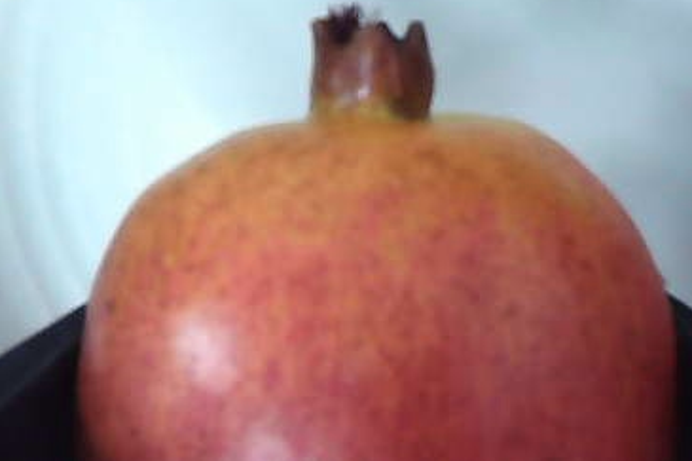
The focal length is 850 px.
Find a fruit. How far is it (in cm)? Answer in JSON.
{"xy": [378, 351], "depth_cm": 7.9}
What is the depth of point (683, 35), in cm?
17.9
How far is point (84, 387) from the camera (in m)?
0.09
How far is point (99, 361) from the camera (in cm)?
9.0
